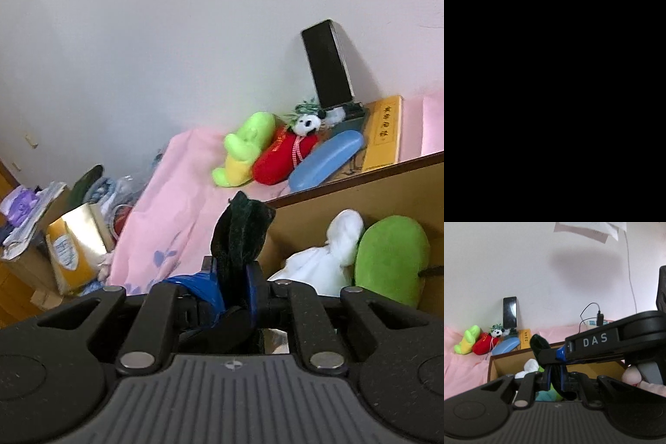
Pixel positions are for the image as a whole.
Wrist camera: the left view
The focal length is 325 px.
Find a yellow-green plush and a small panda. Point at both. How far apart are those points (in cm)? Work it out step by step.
Yellow-green plush: pixel (245, 151), depth ≈ 61.8 cm
Small panda: pixel (307, 121), depth ≈ 57.3 cm
Offset in the image plane ≈ 12.5 cm
Depth offset = 61.8 - 57.3 = 4.5 cm
Total distance = √(offset in the image plane² + depth offset²) = √(12.5² + 4.5²) = 13.3 cm
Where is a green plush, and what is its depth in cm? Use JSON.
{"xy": [392, 256], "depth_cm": 24.6}
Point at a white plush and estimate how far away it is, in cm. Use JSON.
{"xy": [322, 256], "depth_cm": 28.9}
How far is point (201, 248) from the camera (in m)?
0.576
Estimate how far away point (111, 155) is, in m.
1.139
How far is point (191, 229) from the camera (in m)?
0.634
